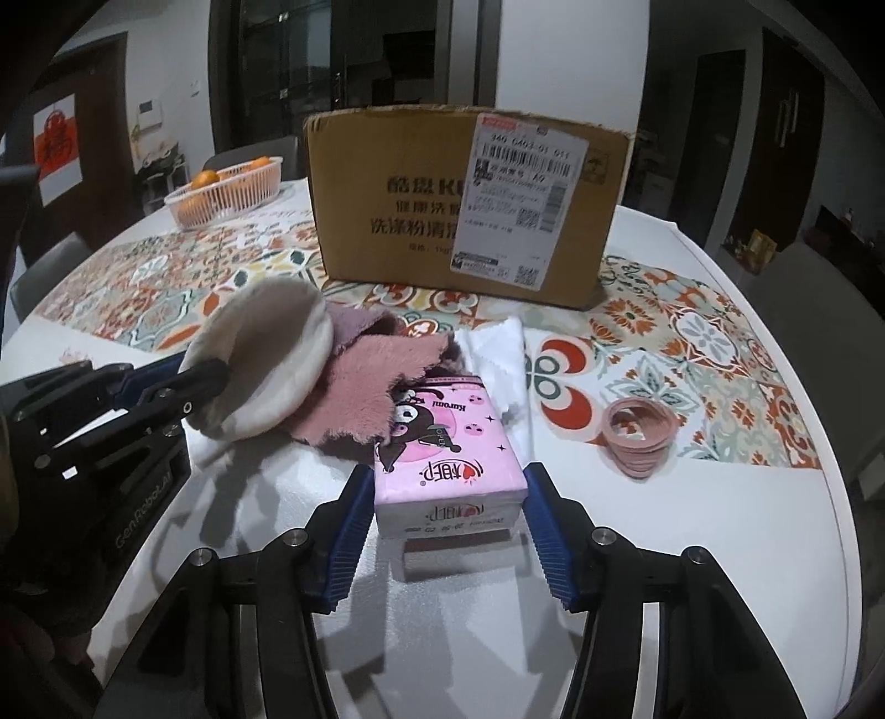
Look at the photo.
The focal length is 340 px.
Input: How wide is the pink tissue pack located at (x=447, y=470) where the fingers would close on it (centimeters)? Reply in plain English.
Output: To grasp the pink tissue pack located at (x=447, y=470), the gripper must open about 4.9 centimeters.
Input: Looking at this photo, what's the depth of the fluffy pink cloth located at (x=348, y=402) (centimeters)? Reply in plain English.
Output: In this image, the depth of the fluffy pink cloth located at (x=348, y=402) is roughly 15.8 centimeters.
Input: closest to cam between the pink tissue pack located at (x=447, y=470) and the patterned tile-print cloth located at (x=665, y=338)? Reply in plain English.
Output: For the pink tissue pack located at (x=447, y=470) versus the patterned tile-print cloth located at (x=665, y=338), closer to the camera is the pink tissue pack.
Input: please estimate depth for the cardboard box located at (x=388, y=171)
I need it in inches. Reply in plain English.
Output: The distance between the lens and the cardboard box located at (x=388, y=171) is 8.0 inches.
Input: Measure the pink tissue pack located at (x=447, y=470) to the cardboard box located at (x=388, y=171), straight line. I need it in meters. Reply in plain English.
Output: The straight-line distance between the pink tissue pack located at (x=447, y=470) and the cardboard box located at (x=388, y=171) is 0.203 meters.
